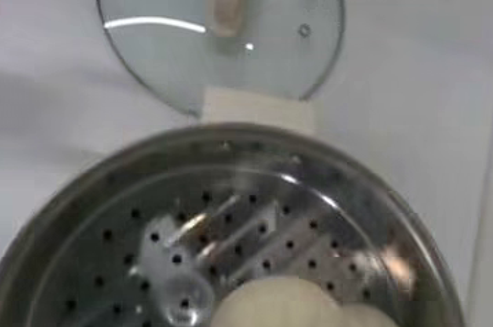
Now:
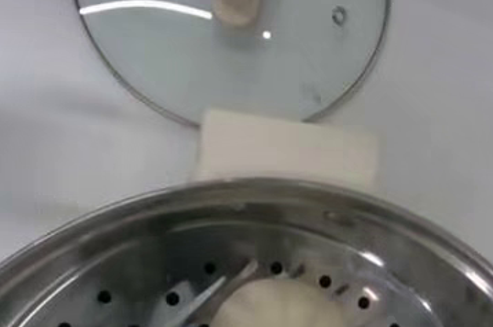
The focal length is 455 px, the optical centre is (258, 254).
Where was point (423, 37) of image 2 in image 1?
[370, 49]
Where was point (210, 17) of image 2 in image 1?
[203, 30]
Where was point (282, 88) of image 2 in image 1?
[261, 86]
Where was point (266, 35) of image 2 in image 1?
[249, 46]
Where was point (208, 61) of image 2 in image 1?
[203, 64]
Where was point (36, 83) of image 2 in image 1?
[71, 79]
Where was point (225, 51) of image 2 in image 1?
[216, 57]
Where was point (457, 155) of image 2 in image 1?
[397, 140]
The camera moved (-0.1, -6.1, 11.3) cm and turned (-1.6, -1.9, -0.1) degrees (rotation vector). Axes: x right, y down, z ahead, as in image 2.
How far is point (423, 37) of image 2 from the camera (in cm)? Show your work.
Same point in image 1: (370, 49)
Lens distortion: small
Corrected for the turn = (370, 49) rotated by (1.6, 1.9, 0.1) degrees = (388, 32)
Disparity in x = 388 - 423 = -35 px
Pixels from centre = 388 - 258 = 130 px
Depth = (focal length × move right - pixels from centre × move ahead) / disparity = (455 × (-0.1) - 130 × 11.3) / (-35) = (-45.5 - 1469) / (-35) = -1514.5 / (-35) = 43.3 cm
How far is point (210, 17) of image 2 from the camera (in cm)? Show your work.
Same point in image 1: (203, 30)
Lens distortion: small
Corrected for the turn = (203, 30) rotated by (1.6, 1.9, 0.1) degrees = (218, 15)
Disparity in x = 218 - 210 = 8 px, too small to triangulate
Depth by eye ≈ 39.8 cm
